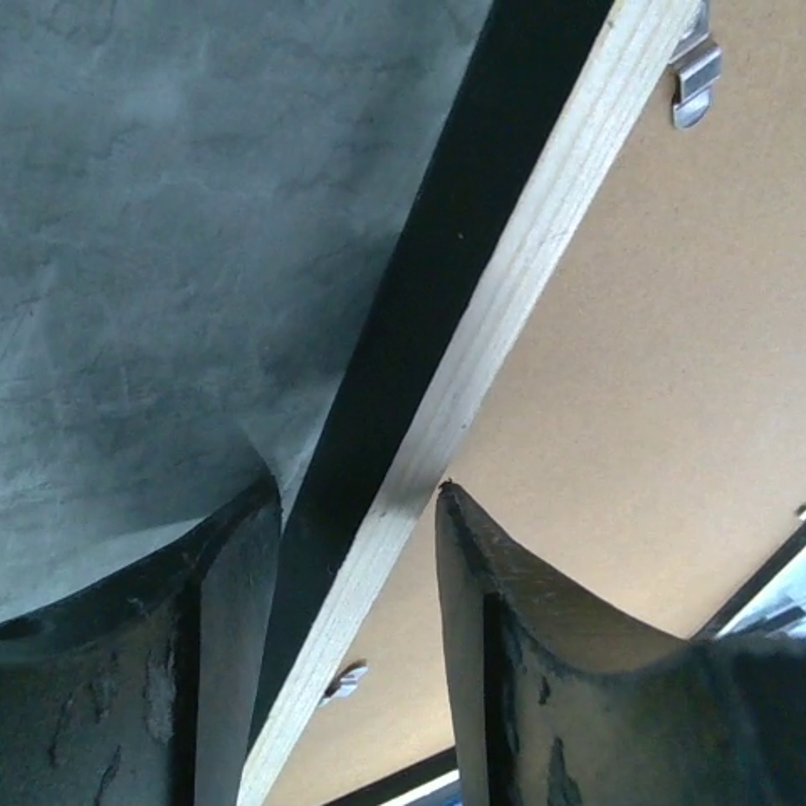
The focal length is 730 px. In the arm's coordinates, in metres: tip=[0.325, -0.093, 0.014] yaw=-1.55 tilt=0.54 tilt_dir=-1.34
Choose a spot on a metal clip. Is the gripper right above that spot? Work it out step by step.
Metal clip: pixel (696, 62)
Going straight down, the gripper lands at: (351, 492)
Offset right in the picture ≈ 0.063 m
Offset up in the picture ≈ 0.076 m
Picture right, in the arm's axes = (cos(yaw), sin(yaw)) = (cos(-1.55), sin(-1.55)) = (0.021, -1.000)
Picture up, in the arm's axes = (-sin(yaw), cos(yaw)) = (1.000, 0.021)
Move = offset right × picture right + offset up × picture up = 0.063 × (0.021, -1.000) + 0.076 × (1.000, 0.021) = (0.077, -0.061) m
Goal = tip + move = (0.325, -0.093) + (0.077, -0.061) = (0.402, -0.154) m
Length of the move = √(0.077² + (-0.061)²) = 0.098 m
Lined up (within 0.02 m)? 0.098 ≥ 0.02, so no
